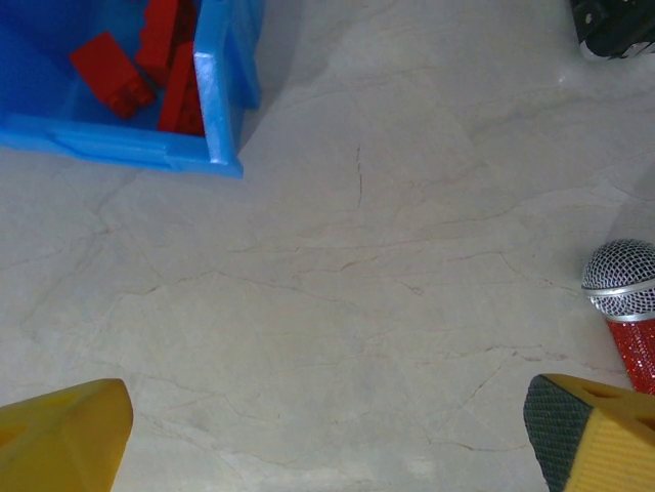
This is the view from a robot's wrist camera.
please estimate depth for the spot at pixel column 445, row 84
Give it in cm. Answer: approx. 29.7cm
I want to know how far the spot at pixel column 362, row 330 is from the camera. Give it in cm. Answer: approx. 27.9cm
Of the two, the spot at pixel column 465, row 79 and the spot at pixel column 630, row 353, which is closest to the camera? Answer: the spot at pixel column 630, row 353
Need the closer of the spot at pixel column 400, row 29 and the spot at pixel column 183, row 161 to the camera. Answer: the spot at pixel column 183, row 161
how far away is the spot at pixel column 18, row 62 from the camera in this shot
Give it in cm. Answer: approx. 25.8cm
